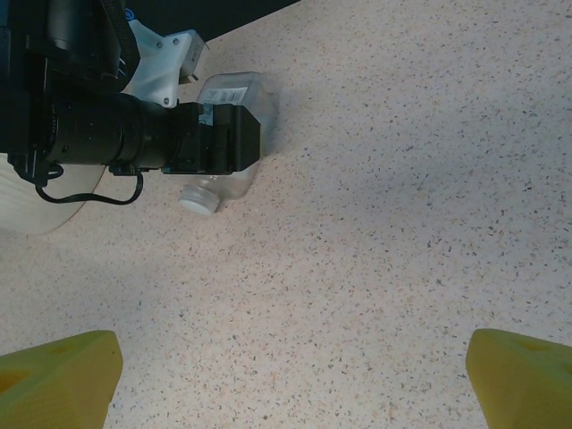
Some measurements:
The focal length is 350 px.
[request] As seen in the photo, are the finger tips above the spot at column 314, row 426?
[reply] yes
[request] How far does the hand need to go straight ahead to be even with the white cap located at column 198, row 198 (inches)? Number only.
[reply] 10.8
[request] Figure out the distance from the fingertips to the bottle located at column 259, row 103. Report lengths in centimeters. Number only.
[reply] 32.1
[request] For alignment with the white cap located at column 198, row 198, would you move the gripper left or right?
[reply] left
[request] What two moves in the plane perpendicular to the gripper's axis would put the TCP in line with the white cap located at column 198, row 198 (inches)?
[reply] left: 3.8 and down: 2.9
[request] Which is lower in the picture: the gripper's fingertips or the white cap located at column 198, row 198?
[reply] the gripper's fingertips
